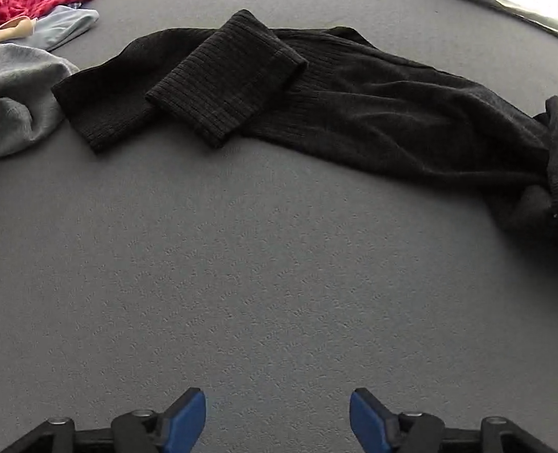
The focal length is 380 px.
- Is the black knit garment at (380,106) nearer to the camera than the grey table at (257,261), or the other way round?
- the grey table
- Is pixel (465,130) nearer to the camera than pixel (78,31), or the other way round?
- pixel (465,130)
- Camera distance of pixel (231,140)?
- 265 millimeters
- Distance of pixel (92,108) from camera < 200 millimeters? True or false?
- false
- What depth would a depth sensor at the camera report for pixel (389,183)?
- 245 millimeters
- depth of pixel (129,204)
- 241 millimeters
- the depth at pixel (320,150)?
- 253 millimeters
